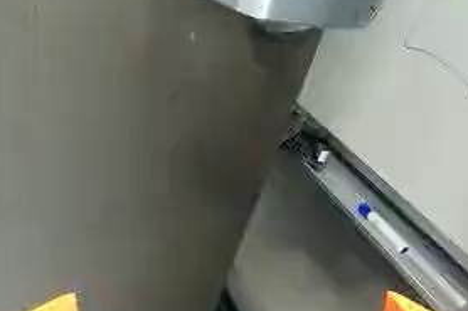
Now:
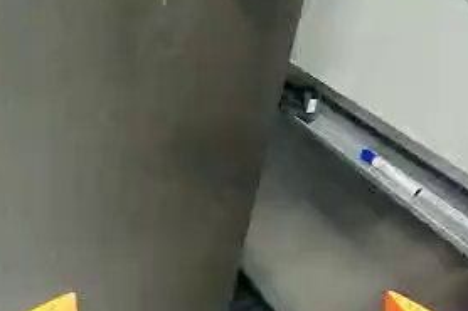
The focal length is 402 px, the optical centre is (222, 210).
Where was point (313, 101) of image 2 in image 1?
[325, 153]
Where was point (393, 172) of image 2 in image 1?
[384, 228]
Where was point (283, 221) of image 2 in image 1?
[278, 262]
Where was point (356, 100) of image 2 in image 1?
[362, 158]
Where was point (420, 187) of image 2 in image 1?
[407, 246]
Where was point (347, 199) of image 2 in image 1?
[343, 250]
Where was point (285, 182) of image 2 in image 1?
[284, 226]
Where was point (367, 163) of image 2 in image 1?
[363, 216]
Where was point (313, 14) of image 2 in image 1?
[336, 75]
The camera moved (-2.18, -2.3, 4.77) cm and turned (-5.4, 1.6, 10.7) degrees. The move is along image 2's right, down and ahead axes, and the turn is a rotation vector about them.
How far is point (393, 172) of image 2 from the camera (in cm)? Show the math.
Same point in image 1: (384, 228)
Lens distortion: small
Corrected for the turn = (384, 228) rotated by (5.4, -1.6, -10.7) degrees = (369, 161)
Disparity in x = 369 - 393 = -24 px
Pixels from centre = 369 - 222 = 147 px
Depth = (focal length × move right - pixels from centre × move ahead) / disparity = (402 × (-2.18) - 147 × 4.77) / (-24) = (-876.36 - 701.19) / (-24) = -1577.55 / (-24) = 65.7 cm
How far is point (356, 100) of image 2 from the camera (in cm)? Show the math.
Same point in image 1: (362, 158)
Lens distortion: small
Corrected for the turn = (362, 158) rotated by (5.4, -1.6, -10.7) degrees = (336, 95)
Disparity in x = 336 - 356 = -20 px
Pixels from centre = 336 - 222 = 114 px
Depth = (focal length × move right - pixels from centre × move ahead) / disparity = (402 × (-2.18) - 114 × 4.77) / (-20) = (-876.36 - 543.78) / (-20) = -1420.14 / (-20) = 71.0 cm
